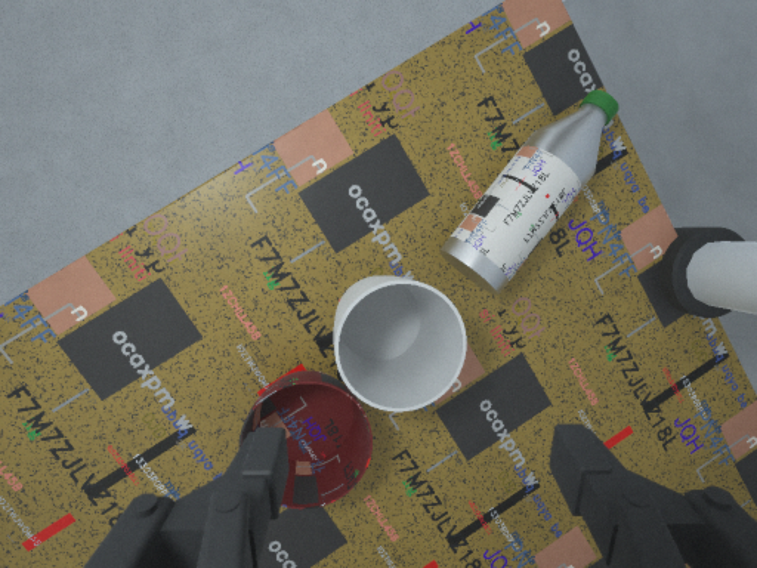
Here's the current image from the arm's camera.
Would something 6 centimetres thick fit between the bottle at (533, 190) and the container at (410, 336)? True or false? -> False
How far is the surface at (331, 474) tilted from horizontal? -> 81 deg
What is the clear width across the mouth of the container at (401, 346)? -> 9 centimetres
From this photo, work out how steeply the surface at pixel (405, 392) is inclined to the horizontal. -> 88 deg
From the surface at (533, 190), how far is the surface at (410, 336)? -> 17 centimetres
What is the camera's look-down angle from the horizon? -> 80 deg
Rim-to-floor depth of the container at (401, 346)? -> 11 centimetres
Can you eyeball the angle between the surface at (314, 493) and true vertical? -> 5 deg
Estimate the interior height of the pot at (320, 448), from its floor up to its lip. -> 6 centimetres
